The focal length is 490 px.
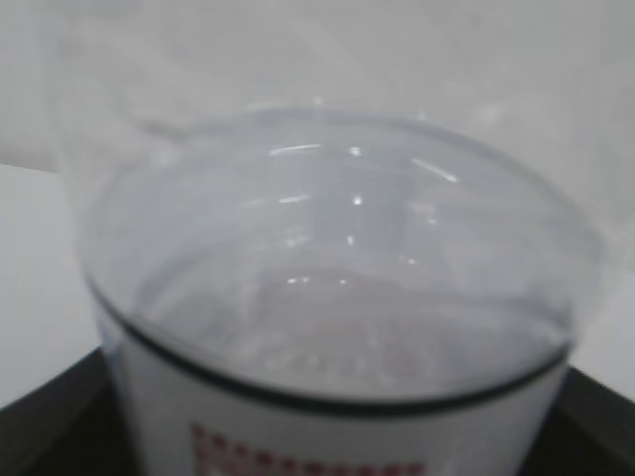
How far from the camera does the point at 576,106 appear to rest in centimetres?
25.4

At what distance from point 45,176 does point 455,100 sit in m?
0.25

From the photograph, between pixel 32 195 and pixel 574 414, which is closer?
pixel 574 414

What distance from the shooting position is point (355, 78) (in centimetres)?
26.9

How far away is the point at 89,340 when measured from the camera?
0.649ft

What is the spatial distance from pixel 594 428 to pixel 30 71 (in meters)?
0.35

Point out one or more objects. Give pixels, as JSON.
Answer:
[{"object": "bottle", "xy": [337, 297]}]

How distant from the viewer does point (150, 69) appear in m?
0.29

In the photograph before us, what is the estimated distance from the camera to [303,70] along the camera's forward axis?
272 millimetres

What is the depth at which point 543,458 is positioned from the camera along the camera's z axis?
0.07 m

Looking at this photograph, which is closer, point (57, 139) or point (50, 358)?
point (50, 358)

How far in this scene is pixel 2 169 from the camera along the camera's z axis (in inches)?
12.05

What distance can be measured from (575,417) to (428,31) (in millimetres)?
219

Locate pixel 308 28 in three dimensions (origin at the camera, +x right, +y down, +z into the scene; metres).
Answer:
(-0.006, -0.101, 0.258)

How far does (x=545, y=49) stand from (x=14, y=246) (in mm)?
281

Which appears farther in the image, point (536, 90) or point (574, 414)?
point (536, 90)

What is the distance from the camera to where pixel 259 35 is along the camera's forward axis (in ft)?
0.88

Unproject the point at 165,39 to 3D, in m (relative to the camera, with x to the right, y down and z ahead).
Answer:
(-0.088, -0.103, 0.278)
